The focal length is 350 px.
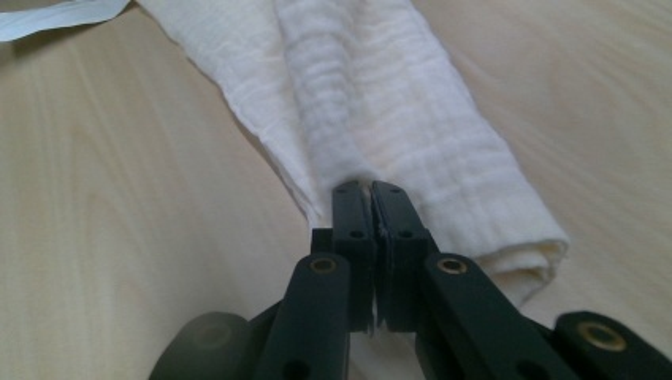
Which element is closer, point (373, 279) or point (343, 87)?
point (373, 279)

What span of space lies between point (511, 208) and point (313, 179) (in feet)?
0.186

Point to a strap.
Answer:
[54, 16]

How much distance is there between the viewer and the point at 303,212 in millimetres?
113

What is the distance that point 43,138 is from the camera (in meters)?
0.163

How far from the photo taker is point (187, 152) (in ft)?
0.470

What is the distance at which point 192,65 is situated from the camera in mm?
165

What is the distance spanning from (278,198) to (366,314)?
0.193 feet

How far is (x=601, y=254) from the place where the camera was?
0.100m

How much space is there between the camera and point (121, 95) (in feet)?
0.543

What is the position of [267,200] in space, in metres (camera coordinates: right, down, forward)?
(-0.025, 0.003, 0.127)

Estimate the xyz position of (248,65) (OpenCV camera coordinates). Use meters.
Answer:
(-0.037, -0.054, 0.146)

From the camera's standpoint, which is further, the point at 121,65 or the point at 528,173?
the point at 121,65

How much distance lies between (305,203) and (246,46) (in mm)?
86

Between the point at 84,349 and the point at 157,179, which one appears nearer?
the point at 84,349

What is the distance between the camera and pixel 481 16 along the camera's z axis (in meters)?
0.145

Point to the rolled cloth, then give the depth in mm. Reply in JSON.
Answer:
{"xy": [381, 102], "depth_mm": 120}

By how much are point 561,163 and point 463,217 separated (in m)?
0.049

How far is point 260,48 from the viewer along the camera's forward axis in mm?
149
